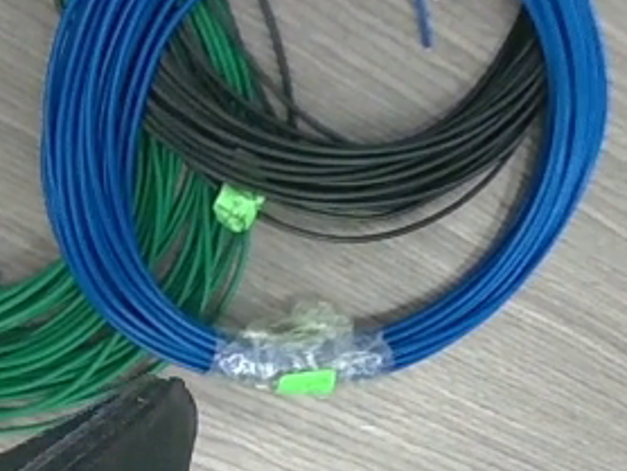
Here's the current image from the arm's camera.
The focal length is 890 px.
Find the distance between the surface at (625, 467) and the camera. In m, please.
Its depth is about 0.279 m.
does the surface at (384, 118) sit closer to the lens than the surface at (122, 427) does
No.
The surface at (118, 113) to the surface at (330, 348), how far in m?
Close to 0.077 m.
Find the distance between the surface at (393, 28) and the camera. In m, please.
The surface at (393, 28) sits about 0.240 m away.
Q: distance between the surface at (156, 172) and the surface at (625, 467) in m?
It's about 0.177 m.
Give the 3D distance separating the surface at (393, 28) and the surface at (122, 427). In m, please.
Close to 0.150 m.
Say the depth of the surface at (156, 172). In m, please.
Its depth is about 0.222 m.
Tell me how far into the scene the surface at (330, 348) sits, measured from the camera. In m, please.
I'd estimate 0.233 m.
